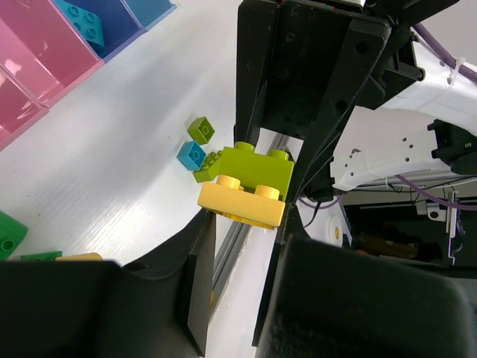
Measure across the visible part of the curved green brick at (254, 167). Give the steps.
Physical size: about 3.2 cm
Edges: (221, 159), (290, 177)
Size in pixels = sqrt((290 - 221)^2 + (177 - 159)^2) = 71 px
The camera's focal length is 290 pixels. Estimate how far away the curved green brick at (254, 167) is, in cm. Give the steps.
Distance = focal length * physical size / size in pixels = 290 * 3.2 / 71 = 13.1 cm
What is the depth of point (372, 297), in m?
0.036
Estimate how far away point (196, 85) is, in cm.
48.9
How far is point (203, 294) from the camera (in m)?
0.100
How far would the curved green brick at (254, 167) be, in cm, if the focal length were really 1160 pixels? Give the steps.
Distance = focal length * physical size / size in pixels = 1160 * 3.2 / 71 = 52.3 cm
